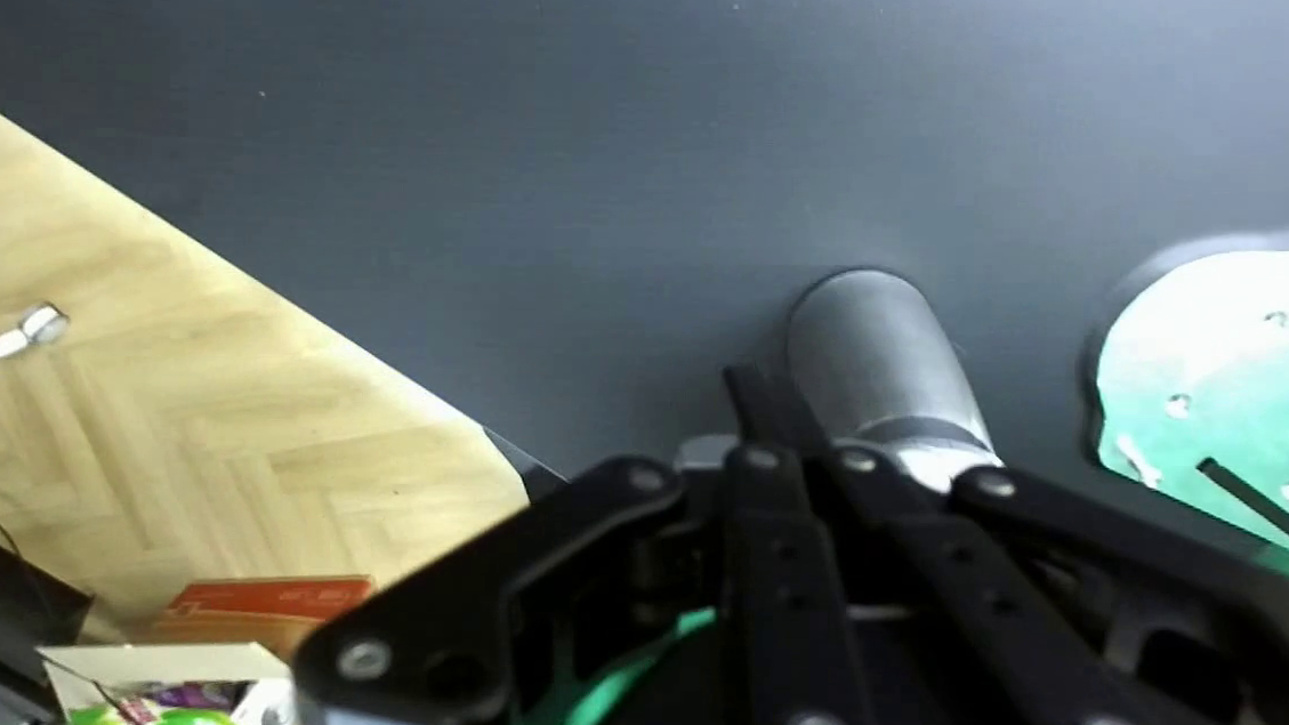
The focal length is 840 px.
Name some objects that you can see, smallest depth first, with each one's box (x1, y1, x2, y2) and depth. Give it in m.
1. silver metal cylinder: [787, 269, 999, 491]; 0.436 m
2. red cardboard box: [148, 577, 373, 662]; 1.581 m

